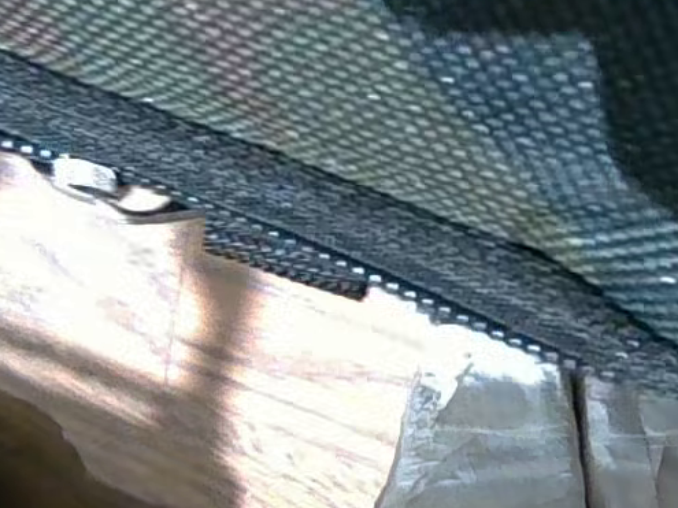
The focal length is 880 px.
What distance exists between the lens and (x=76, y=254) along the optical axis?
0.954 ft

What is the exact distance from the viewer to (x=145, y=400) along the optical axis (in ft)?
1.028

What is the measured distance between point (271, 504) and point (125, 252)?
0.105m

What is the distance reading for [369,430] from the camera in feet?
0.945

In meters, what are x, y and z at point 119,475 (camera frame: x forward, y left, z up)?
(0.337, 0.079, -0.082)

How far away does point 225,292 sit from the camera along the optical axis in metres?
0.280

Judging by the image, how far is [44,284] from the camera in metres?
0.301

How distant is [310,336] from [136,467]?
99mm

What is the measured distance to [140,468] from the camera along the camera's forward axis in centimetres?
33.1

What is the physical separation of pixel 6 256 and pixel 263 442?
4.08 inches

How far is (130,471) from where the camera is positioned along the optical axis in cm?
33.3

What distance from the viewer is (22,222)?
0.291m

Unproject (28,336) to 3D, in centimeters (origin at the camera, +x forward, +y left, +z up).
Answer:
(31.6, 10.4, -2.8)

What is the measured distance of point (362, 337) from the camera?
10.63 inches

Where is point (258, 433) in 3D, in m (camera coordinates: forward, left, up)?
(0.304, 0.027, -0.061)

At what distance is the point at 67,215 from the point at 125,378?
60 mm
